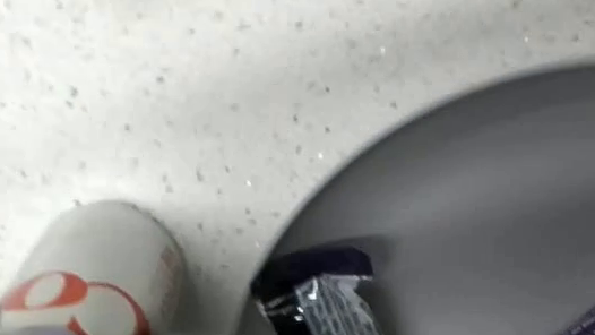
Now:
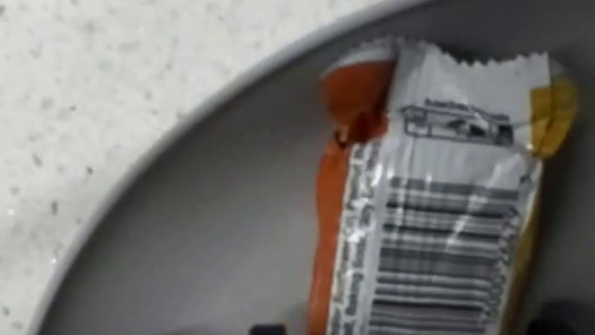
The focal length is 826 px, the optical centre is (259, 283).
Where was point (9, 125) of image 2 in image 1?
[286, 94]
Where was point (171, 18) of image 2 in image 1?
[406, 46]
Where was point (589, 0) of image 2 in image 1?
out of view
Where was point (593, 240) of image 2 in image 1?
out of view
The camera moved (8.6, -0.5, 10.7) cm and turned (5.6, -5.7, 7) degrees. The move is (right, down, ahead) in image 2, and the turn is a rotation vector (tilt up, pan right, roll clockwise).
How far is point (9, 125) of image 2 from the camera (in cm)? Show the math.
In image 1: (286, 94)
Lens distortion: small
Without the rotation = (286, 94) rotated by (-5.6, 5.7, -7) degrees = (349, 169)
Disparity in x = 349 - 9 = 340 px
Pixels from centre = 349 - 259 = 90 px
Depth = (focal length * move right - pixels from centre * move ahead) / disparity = (826 * 8.6 - 90 * 10.7) / 340 = (7103.6 - 963) / 340 = 6140.6 / 340 = 18.1 cm
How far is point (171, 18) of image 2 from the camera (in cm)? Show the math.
In image 1: (406, 46)
Lens distortion: small
Without the rotation = (406, 46) rotated by (-5.6, 5.7, -7) degrees = (462, 106)
Disparity in x = 462 - 171 = 291 px
Pixels from centre = 462 - 259 = 203 px
Depth = (focal length * move right - pixels from centre * move ahead) / disparity = (826 * 8.6 - 203 * 10.7) / 291 = (7103.6 - 2172.1) / 291 = 4931.5 / 291 = 16.9 cm
